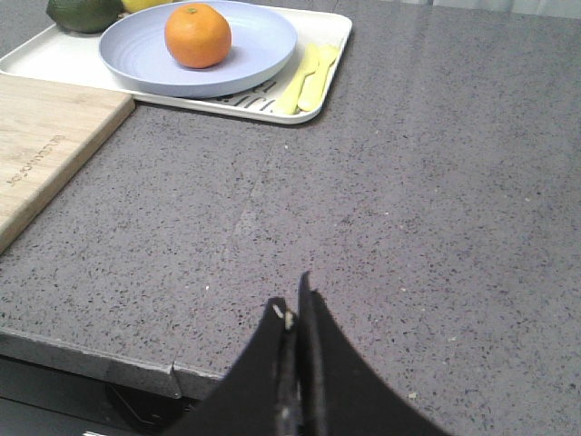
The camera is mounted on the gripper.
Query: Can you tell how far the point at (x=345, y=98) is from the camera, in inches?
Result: 19.2
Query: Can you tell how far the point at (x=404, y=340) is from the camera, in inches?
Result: 11.1
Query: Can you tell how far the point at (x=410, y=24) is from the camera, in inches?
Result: 24.7
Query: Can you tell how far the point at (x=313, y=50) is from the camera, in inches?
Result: 21.8
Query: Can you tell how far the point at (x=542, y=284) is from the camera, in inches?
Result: 12.3
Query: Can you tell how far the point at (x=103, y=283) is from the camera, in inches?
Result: 12.3
